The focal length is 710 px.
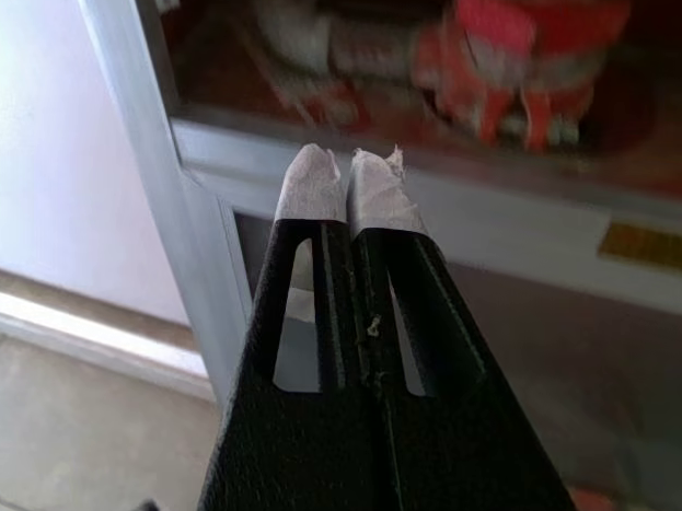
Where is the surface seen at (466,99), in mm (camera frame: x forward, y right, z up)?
(435, 76, 96)

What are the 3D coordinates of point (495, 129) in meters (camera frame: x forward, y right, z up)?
(0.421, 0.089, 0.074)

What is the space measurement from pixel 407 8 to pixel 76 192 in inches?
25.96

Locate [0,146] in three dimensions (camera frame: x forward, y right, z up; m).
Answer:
(0.943, -0.472, 0.151)

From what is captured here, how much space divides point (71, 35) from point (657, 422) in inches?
25.87

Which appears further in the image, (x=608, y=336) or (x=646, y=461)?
(x=646, y=461)

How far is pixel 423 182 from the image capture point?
425mm

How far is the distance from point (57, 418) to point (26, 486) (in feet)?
0.429

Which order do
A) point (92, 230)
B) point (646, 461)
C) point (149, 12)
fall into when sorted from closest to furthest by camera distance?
point (149, 12)
point (646, 461)
point (92, 230)

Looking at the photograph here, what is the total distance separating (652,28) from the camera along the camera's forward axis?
1.588 feet

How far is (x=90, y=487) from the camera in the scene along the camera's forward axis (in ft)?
4.207

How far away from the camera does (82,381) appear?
1.392 m

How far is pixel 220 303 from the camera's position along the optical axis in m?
0.624

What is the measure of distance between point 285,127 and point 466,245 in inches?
5.38

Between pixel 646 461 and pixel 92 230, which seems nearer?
pixel 646 461

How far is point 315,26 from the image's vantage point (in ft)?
1.490

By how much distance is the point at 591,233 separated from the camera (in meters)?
0.416

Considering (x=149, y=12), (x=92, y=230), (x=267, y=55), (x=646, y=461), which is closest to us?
(x=149, y=12)

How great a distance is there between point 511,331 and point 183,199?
256 mm

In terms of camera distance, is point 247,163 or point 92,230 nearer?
point 247,163

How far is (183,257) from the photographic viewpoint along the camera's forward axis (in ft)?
1.903

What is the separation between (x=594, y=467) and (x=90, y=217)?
2.427 ft

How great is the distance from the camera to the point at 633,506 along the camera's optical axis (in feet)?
2.332
